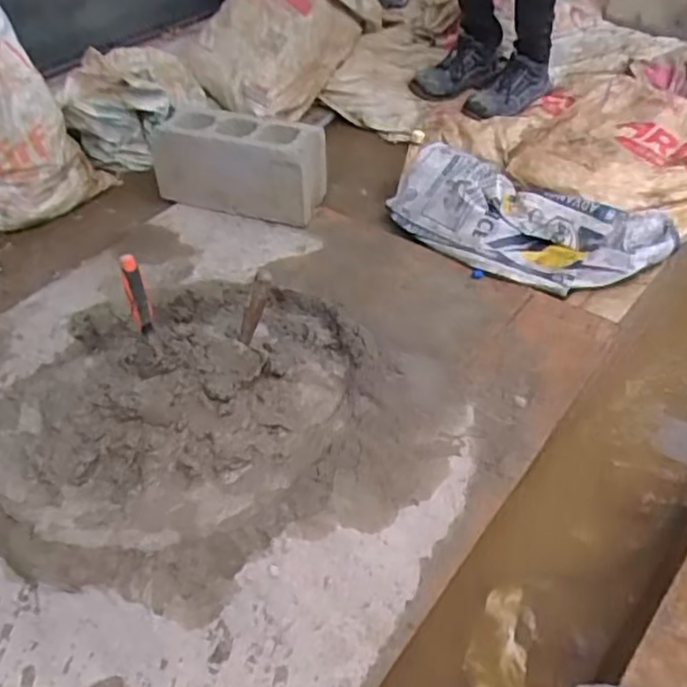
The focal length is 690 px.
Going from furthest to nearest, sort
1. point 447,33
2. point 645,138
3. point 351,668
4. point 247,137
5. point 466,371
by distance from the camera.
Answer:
point 447,33
point 645,138
point 247,137
point 466,371
point 351,668

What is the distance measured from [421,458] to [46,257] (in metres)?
0.938

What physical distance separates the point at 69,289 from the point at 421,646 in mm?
962

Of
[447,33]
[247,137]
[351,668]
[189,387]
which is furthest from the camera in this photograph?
[447,33]

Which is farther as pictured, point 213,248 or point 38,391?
point 213,248

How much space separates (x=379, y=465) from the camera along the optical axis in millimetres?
1058

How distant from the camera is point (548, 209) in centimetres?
152.6

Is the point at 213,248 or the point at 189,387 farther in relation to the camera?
the point at 213,248

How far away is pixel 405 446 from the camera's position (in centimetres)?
111.4

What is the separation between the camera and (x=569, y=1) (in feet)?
6.791

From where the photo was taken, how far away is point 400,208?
5.085 ft

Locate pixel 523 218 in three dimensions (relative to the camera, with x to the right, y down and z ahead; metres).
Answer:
(0.398, -0.277, 1.522)

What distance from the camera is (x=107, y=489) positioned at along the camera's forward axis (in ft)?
3.317

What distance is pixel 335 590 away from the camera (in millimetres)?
946

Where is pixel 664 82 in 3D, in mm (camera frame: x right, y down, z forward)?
(841, -684, 1799)

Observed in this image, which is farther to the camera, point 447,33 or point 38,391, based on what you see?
point 447,33

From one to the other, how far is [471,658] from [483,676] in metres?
0.038

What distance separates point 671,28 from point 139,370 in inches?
71.77

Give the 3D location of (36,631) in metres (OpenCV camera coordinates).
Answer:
(-0.410, 0.385, 0.918)

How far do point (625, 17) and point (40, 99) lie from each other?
1681mm

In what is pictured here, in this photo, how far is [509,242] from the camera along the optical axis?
1.490 meters

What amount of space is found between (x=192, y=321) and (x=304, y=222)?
1.336 ft

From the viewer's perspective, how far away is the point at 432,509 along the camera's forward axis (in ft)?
3.411
